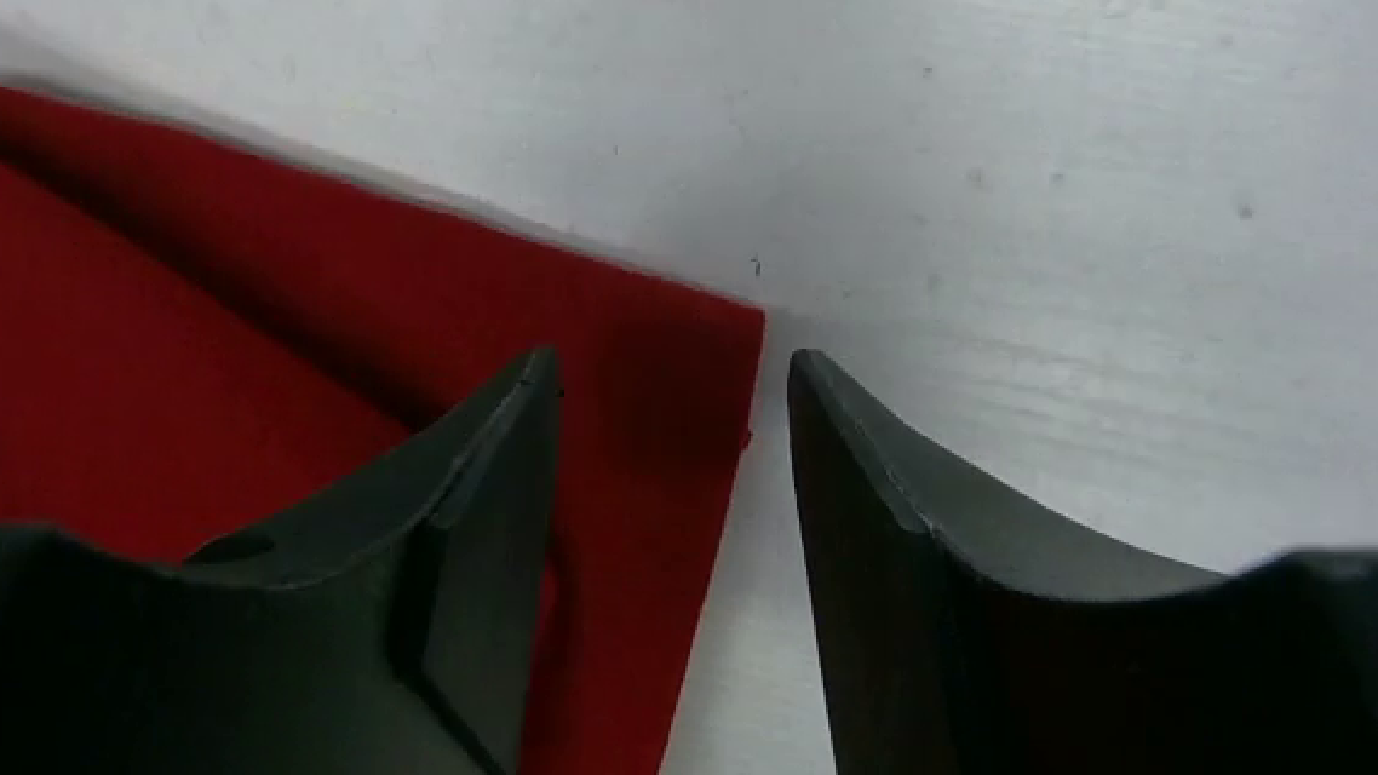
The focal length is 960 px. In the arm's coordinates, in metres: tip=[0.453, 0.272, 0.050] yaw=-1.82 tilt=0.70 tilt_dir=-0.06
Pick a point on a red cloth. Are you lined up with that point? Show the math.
Red cloth: at (640, 364)
Going straight down, the gripper lands at: (692, 333)
Offset right in the picture ≈ -0.010 m
Offset up in the picture ≈ -0.006 m
Picture right, in the arm's axes = (cos(yaw), sin(yaw)) = (cos(-1.82), sin(-1.82)) = (-0.247, -0.969)
Picture up, in the arm's axes = (-sin(yaw), cos(yaw)) = (0.969, -0.247)
Move = offset right * picture right + offset up * picture up = -0.010 * (-0.247, -0.969) + (-0.006) * (0.969, -0.247) = (-0.003, 0.011) m
Target = tip + move = (0.453, 0.272) + (-0.003, 0.011) = (0.450, 0.283) m
Length of the move = sqrt((-0.003)^2 + 0.011^2) = 0.011 m
Lined up (within 0.02 m)? 0.011 < 0.02, so yes
